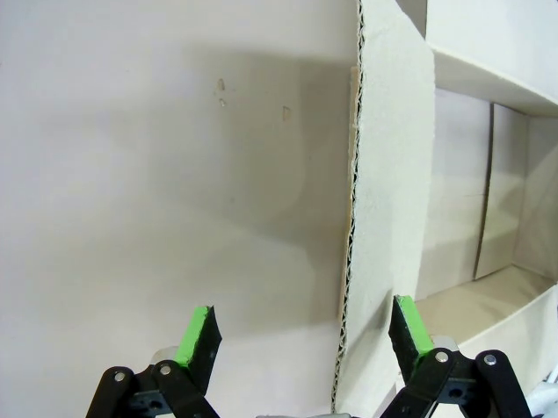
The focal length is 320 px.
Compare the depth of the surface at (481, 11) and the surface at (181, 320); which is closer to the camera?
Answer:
The surface at (481, 11) is closer.
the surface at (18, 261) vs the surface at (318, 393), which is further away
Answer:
It's the surface at (318, 393).
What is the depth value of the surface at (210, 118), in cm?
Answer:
I'd say 23.9 centimetres.
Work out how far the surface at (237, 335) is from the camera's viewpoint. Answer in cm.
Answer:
Close to 28.5 centimetres.
